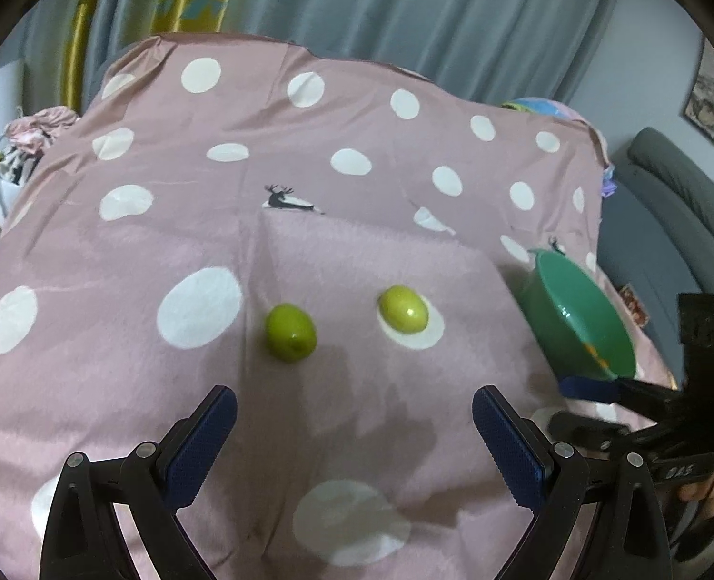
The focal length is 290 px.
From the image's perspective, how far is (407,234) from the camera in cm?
32.3

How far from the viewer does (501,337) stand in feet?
0.884

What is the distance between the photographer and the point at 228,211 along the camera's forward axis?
0.931 feet

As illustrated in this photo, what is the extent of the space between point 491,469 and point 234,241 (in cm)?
28.5

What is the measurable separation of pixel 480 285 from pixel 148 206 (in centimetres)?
38.9

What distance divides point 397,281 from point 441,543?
0.239m

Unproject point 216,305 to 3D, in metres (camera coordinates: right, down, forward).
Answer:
(-0.097, 0.010, 0.186)

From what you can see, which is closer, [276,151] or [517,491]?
[517,491]

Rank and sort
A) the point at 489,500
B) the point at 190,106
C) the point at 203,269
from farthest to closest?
the point at 190,106, the point at 203,269, the point at 489,500

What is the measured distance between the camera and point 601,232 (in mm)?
618

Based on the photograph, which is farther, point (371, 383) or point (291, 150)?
point (291, 150)

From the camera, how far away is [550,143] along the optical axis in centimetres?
55.7

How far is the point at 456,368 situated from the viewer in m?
0.244

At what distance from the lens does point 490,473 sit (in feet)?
0.588

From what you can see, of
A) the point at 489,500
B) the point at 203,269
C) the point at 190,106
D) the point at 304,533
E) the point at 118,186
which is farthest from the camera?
the point at 190,106

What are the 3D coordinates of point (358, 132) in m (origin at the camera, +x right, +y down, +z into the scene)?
(0.003, -0.289, 0.480)

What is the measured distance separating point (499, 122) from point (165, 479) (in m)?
0.788

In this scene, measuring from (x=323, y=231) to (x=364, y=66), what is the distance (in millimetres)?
412

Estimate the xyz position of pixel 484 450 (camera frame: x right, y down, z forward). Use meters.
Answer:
(0.104, 0.128, 0.194)

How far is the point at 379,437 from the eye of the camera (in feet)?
0.604

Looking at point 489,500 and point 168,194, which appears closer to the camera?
point 489,500

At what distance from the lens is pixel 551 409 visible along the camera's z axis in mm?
215

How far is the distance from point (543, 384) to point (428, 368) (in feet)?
0.409
